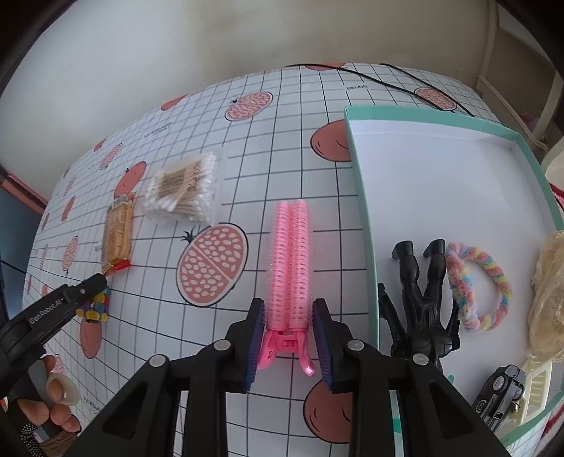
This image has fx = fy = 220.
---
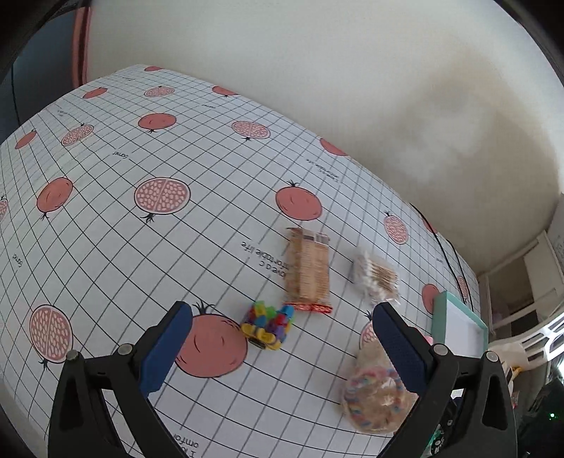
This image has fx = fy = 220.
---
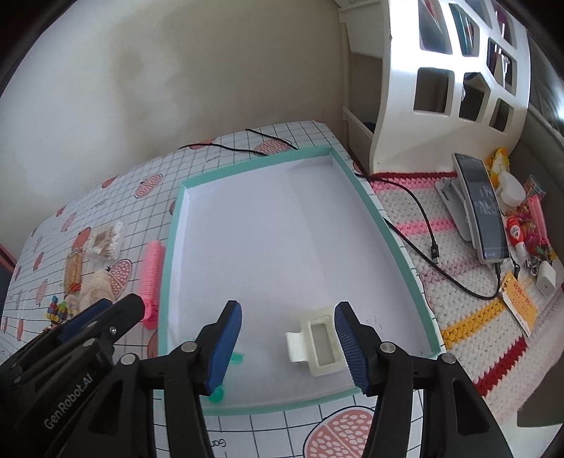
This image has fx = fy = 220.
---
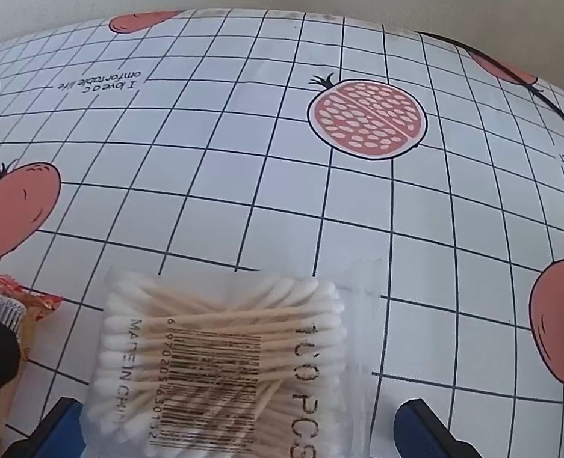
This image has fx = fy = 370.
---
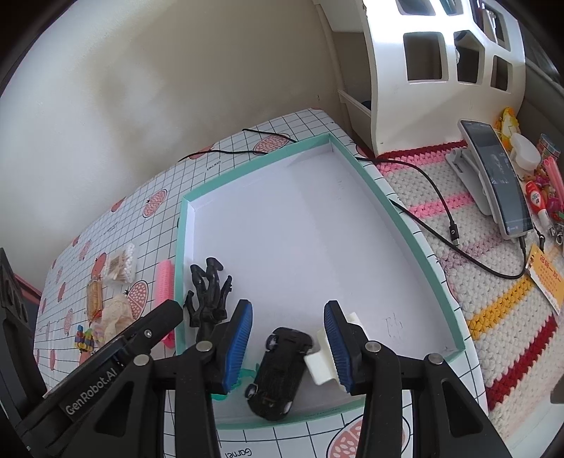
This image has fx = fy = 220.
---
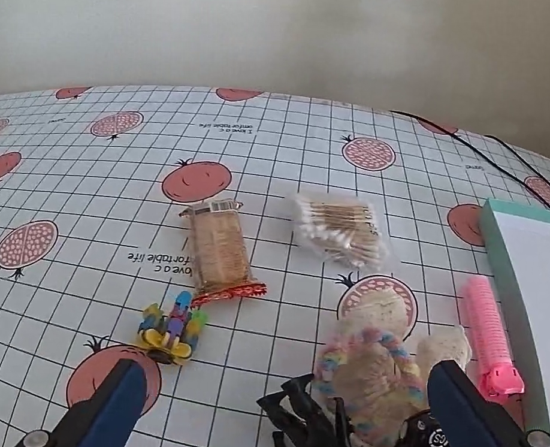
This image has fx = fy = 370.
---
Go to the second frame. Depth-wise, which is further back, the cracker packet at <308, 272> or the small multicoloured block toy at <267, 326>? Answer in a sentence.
In terms of distance to the camera, between the cracker packet at <308, 272> and the small multicoloured block toy at <267, 326> the larger belongs to the cracker packet.

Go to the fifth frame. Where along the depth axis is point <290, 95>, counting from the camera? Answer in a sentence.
Point <290, 95> sits 43.0 cm from the camera.

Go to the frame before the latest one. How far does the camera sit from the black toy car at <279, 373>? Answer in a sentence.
The black toy car at <279, 373> has a depth from the camera of 14.1 cm.

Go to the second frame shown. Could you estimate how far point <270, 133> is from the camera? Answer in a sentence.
Seen from the camera, point <270, 133> lies at a depth of 37.3 cm.

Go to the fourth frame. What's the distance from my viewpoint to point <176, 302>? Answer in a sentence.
The distance from the camera to point <176, 302> is 10.1 cm.

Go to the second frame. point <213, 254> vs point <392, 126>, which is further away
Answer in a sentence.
Depth comparison of point <213, 254> and point <392, 126>: the farther is point <392, 126>.

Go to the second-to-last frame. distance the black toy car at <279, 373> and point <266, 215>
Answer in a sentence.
The actual distance between the black toy car at <279, 373> and point <266, 215> is close to 17.6 cm.

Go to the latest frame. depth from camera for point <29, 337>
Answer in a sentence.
The depth of point <29, 337> is 23.3 cm.

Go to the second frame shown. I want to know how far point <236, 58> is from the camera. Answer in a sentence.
From the lens, point <236, 58> is about 40.8 cm away.

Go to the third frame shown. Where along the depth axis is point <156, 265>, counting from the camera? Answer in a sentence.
The distance from the camera to point <156, 265> is 21.8 cm.

